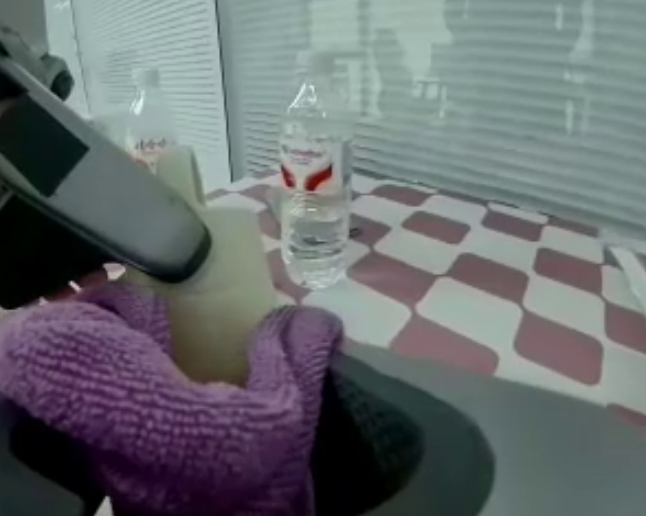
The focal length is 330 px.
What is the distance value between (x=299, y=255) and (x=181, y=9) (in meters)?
0.813

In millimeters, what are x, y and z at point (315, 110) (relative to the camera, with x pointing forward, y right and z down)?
(261, -2, -121)

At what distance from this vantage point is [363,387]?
88mm

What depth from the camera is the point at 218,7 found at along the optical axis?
24.58 inches

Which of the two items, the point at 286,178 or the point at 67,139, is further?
the point at 286,178

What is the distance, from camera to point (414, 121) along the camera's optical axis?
1.854ft

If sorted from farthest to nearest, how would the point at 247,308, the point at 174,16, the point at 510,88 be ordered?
the point at 174,16
the point at 510,88
the point at 247,308

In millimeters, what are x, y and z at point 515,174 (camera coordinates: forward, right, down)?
(524, 315, -118)

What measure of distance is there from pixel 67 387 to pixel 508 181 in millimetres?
613

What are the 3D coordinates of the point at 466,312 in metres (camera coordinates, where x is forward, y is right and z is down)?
(0.336, 0.139, 0.055)

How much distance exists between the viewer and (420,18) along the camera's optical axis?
46.4 cm

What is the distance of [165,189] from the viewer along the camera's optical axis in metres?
0.090

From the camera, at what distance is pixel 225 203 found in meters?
0.524

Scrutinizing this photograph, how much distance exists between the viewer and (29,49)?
0.278 ft

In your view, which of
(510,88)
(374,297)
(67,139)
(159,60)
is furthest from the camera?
(159,60)

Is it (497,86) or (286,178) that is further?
(497,86)

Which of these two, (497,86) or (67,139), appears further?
(497,86)

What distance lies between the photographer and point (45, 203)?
0.227 ft

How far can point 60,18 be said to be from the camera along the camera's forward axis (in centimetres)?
105.6

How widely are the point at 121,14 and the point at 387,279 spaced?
47.66 inches

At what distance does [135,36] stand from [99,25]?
314 millimetres

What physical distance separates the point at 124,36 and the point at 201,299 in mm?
1255

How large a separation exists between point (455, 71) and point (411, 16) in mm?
115
